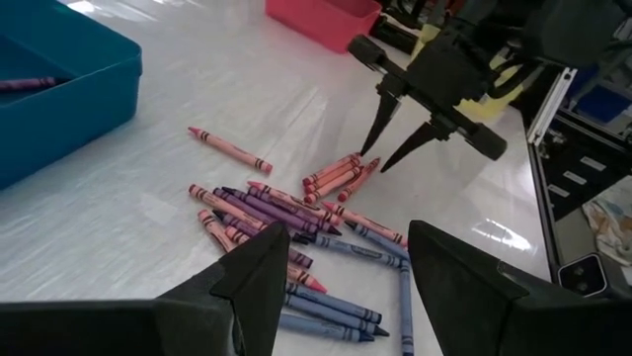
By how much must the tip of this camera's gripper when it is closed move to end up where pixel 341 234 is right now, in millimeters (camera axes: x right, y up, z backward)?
(10, -29, -180)

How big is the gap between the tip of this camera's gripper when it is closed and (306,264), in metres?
0.152

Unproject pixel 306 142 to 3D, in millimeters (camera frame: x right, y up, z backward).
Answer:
(-14, 45, -373)

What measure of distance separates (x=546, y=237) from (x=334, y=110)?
31.0 cm

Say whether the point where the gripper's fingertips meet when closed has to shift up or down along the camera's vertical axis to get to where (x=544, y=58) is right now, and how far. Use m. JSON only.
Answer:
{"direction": "up", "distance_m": 0.111}

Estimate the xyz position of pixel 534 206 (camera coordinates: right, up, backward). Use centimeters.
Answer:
(29.0, -3.2, -42.4)

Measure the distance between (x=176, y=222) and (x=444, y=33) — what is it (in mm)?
298

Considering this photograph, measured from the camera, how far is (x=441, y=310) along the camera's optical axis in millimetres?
83

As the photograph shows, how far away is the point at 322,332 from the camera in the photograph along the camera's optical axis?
224 millimetres

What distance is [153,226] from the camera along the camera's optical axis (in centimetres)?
24.3

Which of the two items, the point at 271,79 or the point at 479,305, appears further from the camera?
the point at 271,79

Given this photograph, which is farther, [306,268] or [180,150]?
[180,150]

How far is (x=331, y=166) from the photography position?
1.130 ft

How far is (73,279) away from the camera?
0.202 meters

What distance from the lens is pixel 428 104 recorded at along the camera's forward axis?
12.50 inches

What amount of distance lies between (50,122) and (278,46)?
364 millimetres

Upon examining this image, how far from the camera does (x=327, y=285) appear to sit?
25.6cm

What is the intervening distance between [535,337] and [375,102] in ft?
1.565

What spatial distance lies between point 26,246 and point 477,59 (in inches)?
14.68

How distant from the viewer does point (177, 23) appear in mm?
456

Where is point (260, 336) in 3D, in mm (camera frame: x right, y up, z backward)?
(-14, -36, -75)

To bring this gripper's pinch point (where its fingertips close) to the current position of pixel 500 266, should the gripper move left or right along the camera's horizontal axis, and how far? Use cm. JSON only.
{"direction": "right", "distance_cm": 3.1}

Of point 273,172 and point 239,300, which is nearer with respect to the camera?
point 239,300

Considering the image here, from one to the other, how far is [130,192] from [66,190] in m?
0.042

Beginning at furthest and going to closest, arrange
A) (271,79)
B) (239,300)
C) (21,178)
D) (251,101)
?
(271,79), (251,101), (21,178), (239,300)

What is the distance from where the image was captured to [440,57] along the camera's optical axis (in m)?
0.295

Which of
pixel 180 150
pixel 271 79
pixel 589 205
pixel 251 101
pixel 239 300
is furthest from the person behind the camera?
pixel 589 205
